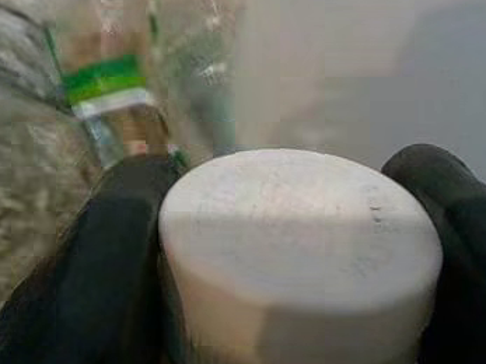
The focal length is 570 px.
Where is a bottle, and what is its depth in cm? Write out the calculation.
Pixel: (301, 263)
Edge pixels: (165, 311), (425, 324)
Span in the image = sqrt((425 - 165)^2 + (324 - 311)^2) = 260 px
True span ≈ 3.2 cm
Distance from the camera = focal length * true span / span in the image = 570 * 3.2 / 260 = 7.0 cm
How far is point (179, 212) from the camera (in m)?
0.076
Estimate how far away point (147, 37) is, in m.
0.170
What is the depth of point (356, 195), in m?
0.082
